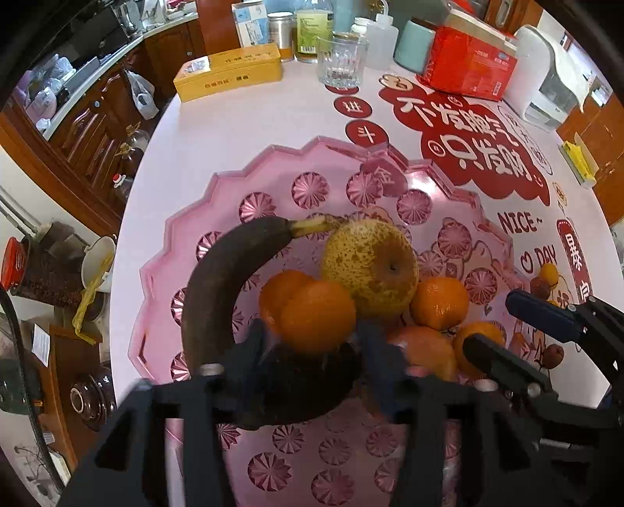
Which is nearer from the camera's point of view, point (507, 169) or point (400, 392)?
point (400, 392)

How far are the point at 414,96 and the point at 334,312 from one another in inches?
16.31

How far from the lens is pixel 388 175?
0.173m

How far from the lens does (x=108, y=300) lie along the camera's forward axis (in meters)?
0.882

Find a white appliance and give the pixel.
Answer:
(546,78)

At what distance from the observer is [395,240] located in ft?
0.470

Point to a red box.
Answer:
(468, 65)

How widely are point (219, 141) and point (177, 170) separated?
0.064 meters

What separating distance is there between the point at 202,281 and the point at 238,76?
361mm

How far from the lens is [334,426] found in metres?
0.147

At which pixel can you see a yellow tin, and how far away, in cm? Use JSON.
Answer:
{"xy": [230, 71], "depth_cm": 27.8}

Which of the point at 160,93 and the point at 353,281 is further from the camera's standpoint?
the point at 160,93

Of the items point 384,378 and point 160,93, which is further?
point 160,93

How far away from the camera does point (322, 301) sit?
0.118 m

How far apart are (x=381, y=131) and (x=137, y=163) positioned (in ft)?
4.191

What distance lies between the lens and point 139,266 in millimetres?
200

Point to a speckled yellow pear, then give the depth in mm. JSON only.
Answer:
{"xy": [370, 266], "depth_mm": 135}

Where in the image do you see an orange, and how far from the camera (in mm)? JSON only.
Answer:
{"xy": [315, 316], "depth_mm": 116}

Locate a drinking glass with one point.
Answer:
(341, 62)

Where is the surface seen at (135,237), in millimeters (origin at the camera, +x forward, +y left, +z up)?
(211, 192, 29)

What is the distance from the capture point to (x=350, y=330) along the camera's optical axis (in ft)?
0.400

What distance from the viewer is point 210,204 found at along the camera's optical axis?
0.506 ft

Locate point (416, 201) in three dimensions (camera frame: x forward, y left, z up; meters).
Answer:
(0.175, -0.085, 0.051)
